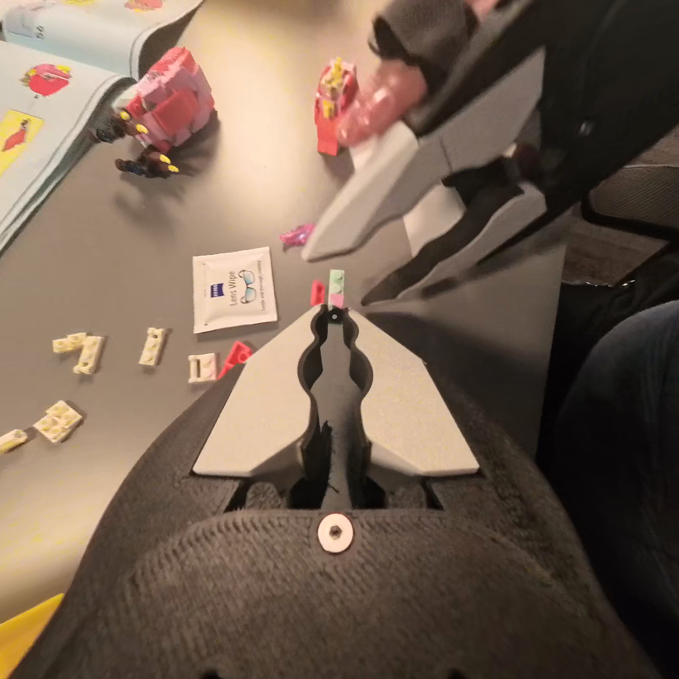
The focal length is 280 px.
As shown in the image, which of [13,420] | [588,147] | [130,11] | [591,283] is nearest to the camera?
[588,147]

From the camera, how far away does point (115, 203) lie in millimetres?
202

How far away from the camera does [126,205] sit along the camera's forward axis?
20.2 centimetres

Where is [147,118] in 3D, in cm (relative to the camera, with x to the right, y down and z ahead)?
(-12.9, -14.9, 19.2)

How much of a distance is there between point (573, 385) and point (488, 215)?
202mm

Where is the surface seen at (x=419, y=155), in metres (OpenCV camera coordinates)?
(0.027, -0.063, 0.098)

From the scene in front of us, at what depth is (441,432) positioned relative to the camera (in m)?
0.073

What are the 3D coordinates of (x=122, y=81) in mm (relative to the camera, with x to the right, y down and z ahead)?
(-175, -208, 230)

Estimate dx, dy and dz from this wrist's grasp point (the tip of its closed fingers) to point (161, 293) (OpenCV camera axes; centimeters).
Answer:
(-11.4, -1.4, 3.0)

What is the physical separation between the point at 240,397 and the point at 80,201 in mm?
227

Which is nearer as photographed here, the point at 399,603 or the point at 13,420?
the point at 399,603

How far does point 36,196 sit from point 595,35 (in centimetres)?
31.1

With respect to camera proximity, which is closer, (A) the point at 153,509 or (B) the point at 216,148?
(A) the point at 153,509

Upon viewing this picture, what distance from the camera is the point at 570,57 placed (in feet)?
0.283

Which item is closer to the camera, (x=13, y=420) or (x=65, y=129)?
(x=13, y=420)

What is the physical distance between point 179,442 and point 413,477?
0.185 feet

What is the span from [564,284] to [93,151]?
46.3 centimetres

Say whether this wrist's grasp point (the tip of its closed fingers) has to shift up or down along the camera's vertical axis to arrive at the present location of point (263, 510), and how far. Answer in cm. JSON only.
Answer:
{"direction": "down", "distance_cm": 4.9}

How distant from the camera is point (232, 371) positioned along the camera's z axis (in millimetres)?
92

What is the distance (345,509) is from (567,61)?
0.640 ft

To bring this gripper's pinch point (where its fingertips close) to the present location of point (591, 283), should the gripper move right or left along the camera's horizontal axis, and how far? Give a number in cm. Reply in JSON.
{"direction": "right", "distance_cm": 83.7}

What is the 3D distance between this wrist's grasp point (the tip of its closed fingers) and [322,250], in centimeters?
3.7

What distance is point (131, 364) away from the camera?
0.552ft

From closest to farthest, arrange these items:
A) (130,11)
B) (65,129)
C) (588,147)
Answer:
(588,147) < (65,129) < (130,11)

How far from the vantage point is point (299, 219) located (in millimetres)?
201

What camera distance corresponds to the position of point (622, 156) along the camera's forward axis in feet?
0.394

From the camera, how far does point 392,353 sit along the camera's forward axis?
101 mm
